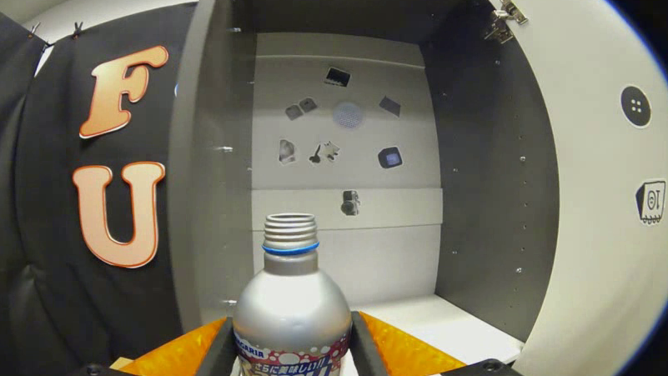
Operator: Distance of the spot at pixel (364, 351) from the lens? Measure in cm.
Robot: Depth: 10 centimeters.
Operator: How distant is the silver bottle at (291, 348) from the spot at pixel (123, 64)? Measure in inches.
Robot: They're about 37 inches apart.
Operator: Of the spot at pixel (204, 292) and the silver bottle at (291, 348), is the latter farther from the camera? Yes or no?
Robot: No.
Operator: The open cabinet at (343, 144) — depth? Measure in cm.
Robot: Maybe 49 centimeters.
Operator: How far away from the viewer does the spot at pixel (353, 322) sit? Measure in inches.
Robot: The depth is 5 inches.
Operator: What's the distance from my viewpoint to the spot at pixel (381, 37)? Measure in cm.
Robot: Approximately 51 centimeters.
